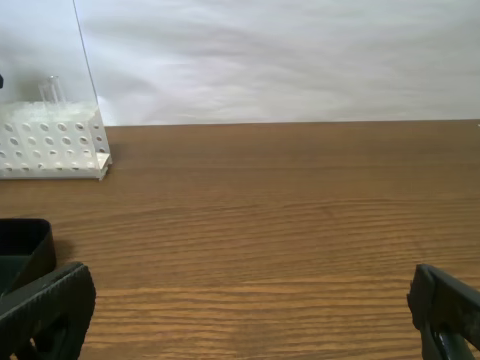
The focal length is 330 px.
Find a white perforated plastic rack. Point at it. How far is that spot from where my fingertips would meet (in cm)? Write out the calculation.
Where the fingertips would meet: at (251, 283), depth ~ 9.9 cm
White perforated plastic rack: at (22, 139), depth ~ 42.4 cm
Forward = object depth - fingertip depth = 42.4 - 9.9 = 32.5 cm
Right of the fingertips ~ -29.7 cm
Down from the fingertips ~ -8.7 cm
Straight-line distance = sqrt(forward**2 + right**2 + down**2) = sqrt(32.5**2 + (-29.7)**2 + (-8.7)**2) = 44.9 cm
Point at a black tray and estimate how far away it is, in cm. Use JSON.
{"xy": [8, 244], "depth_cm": 33.1}
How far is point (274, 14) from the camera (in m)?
0.528
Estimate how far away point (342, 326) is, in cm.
27.3
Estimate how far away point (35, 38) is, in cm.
52.6
